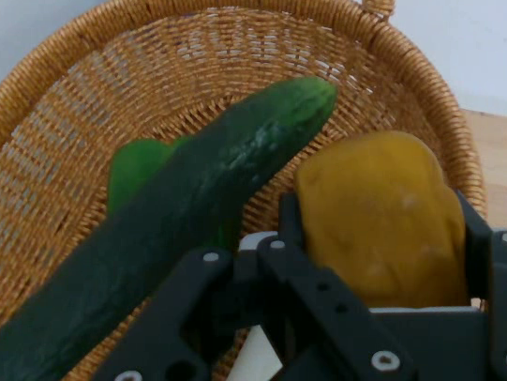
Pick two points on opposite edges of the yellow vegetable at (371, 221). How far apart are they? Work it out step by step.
True size ~ 4.5 cm
Edge pixels: (303, 226), (463, 215)
Size in pixels = sqrt((463 - 303)**2 + (226 - 215)**2) = 160 px
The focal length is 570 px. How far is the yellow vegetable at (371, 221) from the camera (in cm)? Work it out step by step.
Depth = focal length * true size / size in pixels = 570 * 4.5 / 160 = 16.0 cm
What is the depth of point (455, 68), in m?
0.373
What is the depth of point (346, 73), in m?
0.345
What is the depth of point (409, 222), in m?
0.152
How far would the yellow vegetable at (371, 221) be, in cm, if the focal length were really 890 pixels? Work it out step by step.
Depth = focal length * true size / size in pixels = 890 * 4.5 / 160 = 25.0 cm
